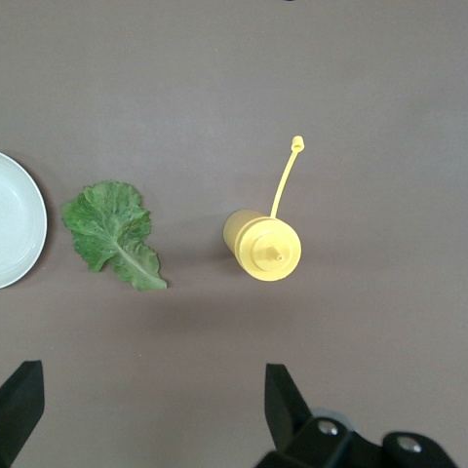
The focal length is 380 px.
To aim the TCP right at the bottle near 260,247, is that up or down in the image? Tell me briefly. Up, in the camera frame.
need the TCP aimed at the leaf near 113,235, camera frame up or down? Answer in a sentence. I'd say up.
How far forward of the tool tip is the bottle near 260,247, along the tool axis? Measure in mm. Tell me briefly. 201 millimeters in the pointing direction.
